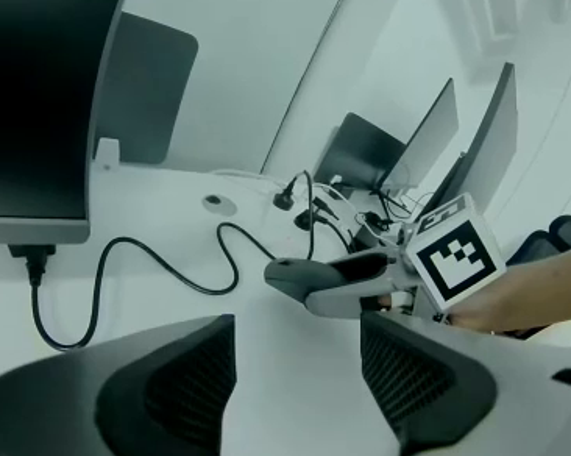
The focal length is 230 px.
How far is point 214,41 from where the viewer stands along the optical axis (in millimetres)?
497

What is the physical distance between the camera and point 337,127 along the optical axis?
26.13 inches

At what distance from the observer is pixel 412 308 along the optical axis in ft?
0.634

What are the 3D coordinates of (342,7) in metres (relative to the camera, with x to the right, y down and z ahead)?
(0.185, -0.738, 0.578)

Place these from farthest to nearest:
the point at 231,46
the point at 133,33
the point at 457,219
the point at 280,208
the point at 231,46 → the point at 280,208 → the point at 133,33 → the point at 457,219

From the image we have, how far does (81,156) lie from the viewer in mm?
93

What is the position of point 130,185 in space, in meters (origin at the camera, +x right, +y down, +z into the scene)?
(-0.261, -0.067, 0.352)

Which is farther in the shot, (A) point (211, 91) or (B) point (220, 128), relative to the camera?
(B) point (220, 128)

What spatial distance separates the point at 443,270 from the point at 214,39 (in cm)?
69.7

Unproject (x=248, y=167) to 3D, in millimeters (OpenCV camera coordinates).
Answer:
(-138, -223, 853)

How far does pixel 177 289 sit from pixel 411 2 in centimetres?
93.1

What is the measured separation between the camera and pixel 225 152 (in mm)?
752

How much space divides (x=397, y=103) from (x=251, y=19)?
1.916 feet

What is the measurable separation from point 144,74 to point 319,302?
40.0 centimetres

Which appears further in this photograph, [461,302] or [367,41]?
[367,41]

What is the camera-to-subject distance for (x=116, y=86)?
0.274 metres

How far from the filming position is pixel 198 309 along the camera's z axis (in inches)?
9.77

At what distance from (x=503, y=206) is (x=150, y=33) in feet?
5.518

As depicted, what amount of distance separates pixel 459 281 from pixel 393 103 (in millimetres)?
802

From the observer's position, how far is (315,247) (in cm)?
43.7

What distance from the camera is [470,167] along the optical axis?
0.286 m

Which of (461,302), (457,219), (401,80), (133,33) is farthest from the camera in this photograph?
(401,80)

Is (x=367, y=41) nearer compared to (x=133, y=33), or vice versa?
(x=133, y=33)
